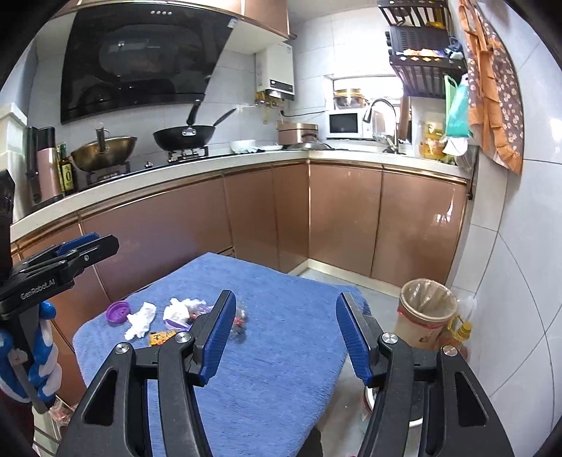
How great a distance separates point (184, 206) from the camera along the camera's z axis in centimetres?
71.3

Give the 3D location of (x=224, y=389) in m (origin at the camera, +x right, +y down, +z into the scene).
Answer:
(-0.108, 0.265, 0.307)

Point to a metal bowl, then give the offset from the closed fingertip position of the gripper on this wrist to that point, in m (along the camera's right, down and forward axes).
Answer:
[349, 98], offset (0.510, -1.156, 1.284)

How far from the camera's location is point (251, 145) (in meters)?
1.33

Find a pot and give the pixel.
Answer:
(104,151)

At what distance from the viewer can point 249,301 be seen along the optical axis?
0.54 metres

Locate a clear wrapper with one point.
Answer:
[241, 318]

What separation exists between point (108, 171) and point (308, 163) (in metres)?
1.07

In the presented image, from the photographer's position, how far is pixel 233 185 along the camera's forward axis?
86.3 centimetres

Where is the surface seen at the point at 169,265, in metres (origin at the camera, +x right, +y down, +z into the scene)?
(-0.425, 0.097, 0.713)

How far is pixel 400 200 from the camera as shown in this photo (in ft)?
3.17

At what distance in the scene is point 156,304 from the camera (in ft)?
1.69

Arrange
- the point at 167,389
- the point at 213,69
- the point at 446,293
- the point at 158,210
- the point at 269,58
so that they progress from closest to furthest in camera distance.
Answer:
1. the point at 167,389
2. the point at 158,210
3. the point at 446,293
4. the point at 213,69
5. the point at 269,58

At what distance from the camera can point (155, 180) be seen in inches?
23.18

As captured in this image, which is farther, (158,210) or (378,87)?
(378,87)

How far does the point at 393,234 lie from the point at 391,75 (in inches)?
49.90

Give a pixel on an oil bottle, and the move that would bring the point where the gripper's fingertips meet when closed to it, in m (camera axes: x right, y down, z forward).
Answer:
[460,334], offset (0.570, 0.273, 0.354)

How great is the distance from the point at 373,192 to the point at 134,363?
3.780ft

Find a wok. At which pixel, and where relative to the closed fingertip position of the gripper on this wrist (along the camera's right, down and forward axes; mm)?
[184, 137], offset (-441, -482, 674)

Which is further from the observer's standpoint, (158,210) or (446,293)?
(446,293)

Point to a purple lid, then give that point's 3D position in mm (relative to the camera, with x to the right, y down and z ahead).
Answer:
[118, 312], at (-479, 209, 463)

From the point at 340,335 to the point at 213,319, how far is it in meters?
0.40

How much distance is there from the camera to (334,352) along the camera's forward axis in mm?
379
